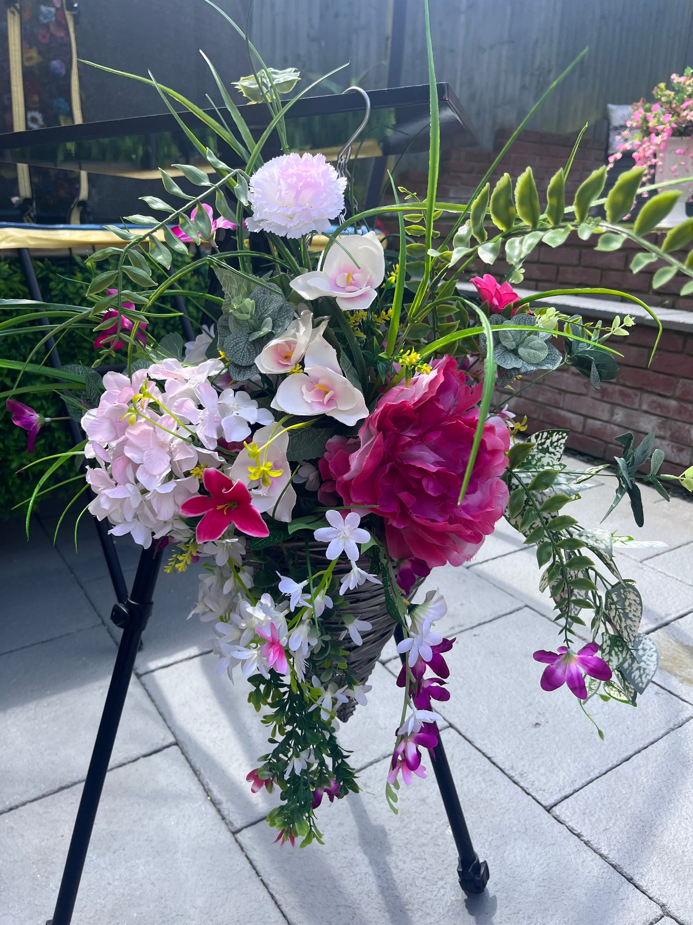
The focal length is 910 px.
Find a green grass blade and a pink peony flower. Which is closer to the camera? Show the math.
Green grass blade: at (483, 402), depth: about 64.5 cm
Pink peony flower: at (427, 467), depth: about 74.5 cm
Comparison: 64.5 < 74.5
Answer: green grass blade
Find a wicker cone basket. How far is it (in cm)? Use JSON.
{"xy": [358, 608], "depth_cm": 89.4}
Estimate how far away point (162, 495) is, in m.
0.77
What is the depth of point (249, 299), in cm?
78.8
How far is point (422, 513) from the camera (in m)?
0.76
